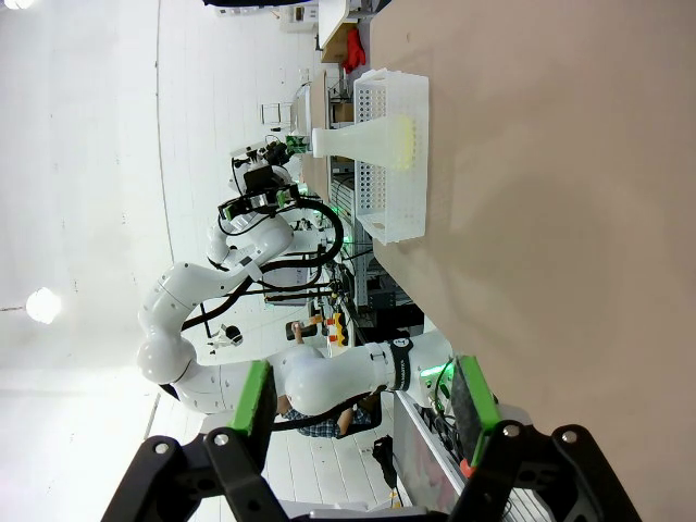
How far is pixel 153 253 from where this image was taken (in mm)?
4163

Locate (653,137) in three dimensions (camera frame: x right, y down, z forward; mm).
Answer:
(219, -94, 213)

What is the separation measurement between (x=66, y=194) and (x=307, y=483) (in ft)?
13.53

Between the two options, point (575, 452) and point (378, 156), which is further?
point (378, 156)

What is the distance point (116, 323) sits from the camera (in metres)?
4.27

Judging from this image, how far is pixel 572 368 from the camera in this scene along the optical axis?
12.88 inches

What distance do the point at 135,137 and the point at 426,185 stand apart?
13.918 ft

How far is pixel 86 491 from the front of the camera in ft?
7.79

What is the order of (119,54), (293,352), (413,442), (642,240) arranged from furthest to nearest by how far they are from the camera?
(119,54)
(413,442)
(293,352)
(642,240)

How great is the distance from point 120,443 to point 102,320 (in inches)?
70.82

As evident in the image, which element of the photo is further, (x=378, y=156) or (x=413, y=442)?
(x=413, y=442)

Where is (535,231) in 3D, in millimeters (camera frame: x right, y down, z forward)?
(191, -38, 373)

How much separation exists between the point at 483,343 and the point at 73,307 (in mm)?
5183

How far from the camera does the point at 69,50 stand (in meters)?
3.26

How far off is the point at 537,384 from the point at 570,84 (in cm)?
30.8

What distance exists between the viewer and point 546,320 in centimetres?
36.8

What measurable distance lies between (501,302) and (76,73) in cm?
504.1

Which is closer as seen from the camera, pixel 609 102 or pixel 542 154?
pixel 609 102

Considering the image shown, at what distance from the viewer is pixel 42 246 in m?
3.85

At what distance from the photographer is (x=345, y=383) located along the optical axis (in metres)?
0.82

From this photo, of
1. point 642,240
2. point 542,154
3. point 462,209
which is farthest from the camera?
point 462,209

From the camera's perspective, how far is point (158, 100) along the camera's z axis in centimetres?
370.6

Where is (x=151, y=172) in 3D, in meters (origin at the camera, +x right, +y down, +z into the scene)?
(-2.224, -1.067, 3.917)
